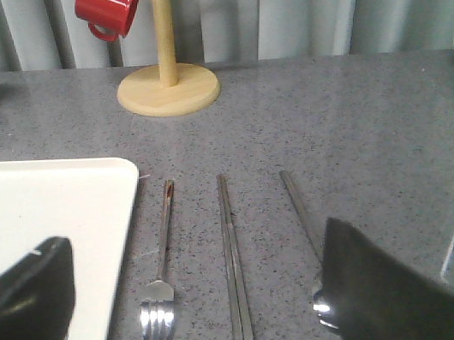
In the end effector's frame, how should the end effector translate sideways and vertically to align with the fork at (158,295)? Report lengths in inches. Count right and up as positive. [-1.2, -6.1]
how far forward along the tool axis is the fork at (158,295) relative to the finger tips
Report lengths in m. 0.174
